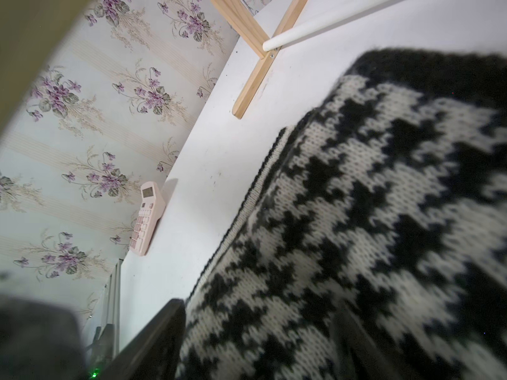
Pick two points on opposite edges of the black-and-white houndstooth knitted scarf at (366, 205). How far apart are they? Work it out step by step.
Real span ≈ 10.8 cm
Opposite edges: (366, 53), (366, 326)
Span in pixels = 326 − 53 = 273 px
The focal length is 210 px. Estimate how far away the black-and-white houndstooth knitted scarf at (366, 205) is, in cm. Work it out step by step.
Distance = focal length × real span / span in pixels = 210 × 10.8 / 273 = 8.3 cm
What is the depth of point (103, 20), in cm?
48.2
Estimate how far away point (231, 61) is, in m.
0.545
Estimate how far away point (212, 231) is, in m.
0.268
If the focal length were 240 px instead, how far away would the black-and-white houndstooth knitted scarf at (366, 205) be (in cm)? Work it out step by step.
Distance = focal length × real span / span in pixels = 240 × 10.8 / 273 = 9.5 cm
